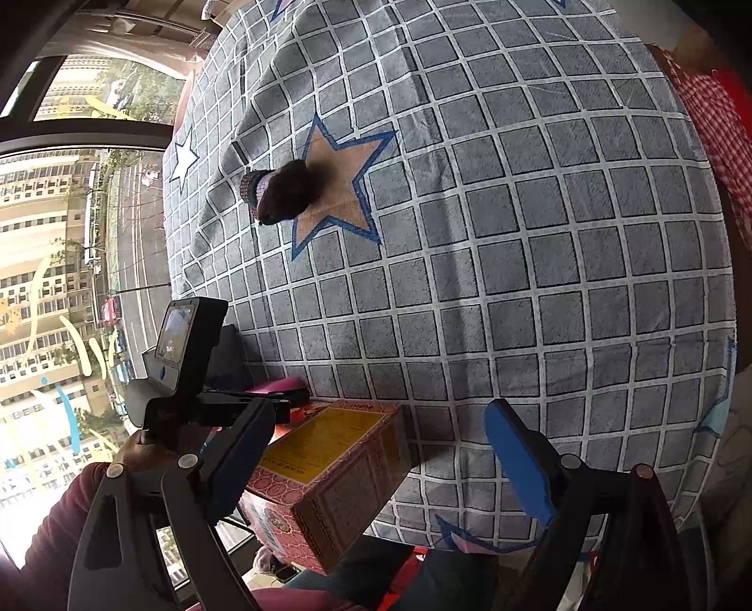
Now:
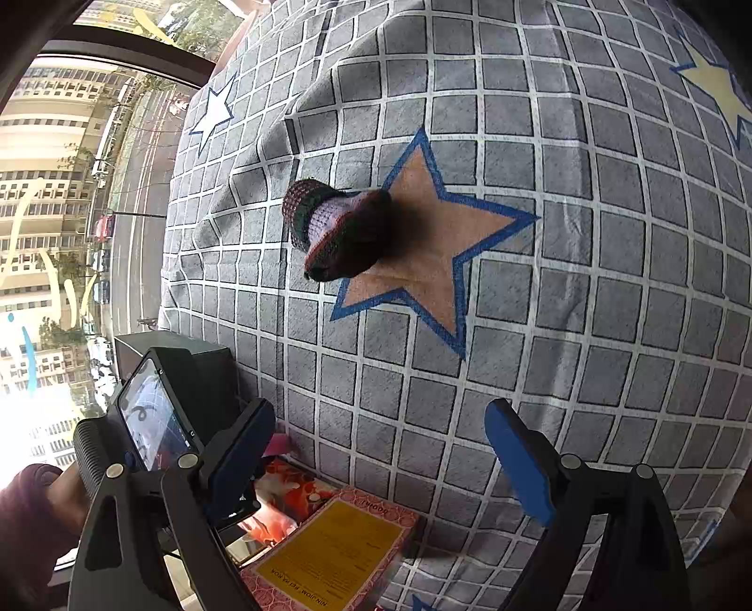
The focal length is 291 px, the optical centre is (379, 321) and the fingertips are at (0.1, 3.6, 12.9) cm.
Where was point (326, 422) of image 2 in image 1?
[308, 344]
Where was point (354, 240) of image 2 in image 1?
[286, 192]
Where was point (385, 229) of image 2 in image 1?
[306, 182]
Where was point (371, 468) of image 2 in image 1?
[349, 370]
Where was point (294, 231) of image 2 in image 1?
[249, 203]
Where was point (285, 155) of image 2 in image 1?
[239, 167]
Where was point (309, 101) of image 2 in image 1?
[243, 125]
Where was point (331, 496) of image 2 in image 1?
[324, 408]
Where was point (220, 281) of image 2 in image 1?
[216, 275]
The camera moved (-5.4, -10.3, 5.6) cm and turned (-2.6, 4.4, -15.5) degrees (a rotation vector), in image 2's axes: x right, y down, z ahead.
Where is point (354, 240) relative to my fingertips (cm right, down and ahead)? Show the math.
Same point in image 1: (286, 192)
Lens distortion: too large to triangulate
Depth by eye ≈ 16.9 cm
Right of the camera ≈ -1.5 cm
Down from the camera ≈ -4.9 cm
Offset = (right, down, depth) - fingertips = (-1.5, -4.9, 16.9) - (0.1, 3.6, 12.9) = (-1.6, -8.5, 4.0) cm
Between the fingers? no
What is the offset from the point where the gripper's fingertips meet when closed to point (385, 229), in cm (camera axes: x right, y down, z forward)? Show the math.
Same point in image 1: (306, 182)
Lens distortion: too large to triangulate
Depth by eye ≈ 18.6 cm
Right of the camera ≈ 0.4 cm
Down from the camera ≈ -6.1 cm
Offset = (right, down, depth) - fingertips = (0.4, -6.1, 18.6) - (0.1, 3.6, 12.9) = (0.3, -9.7, 5.7) cm
Between the fingers? no
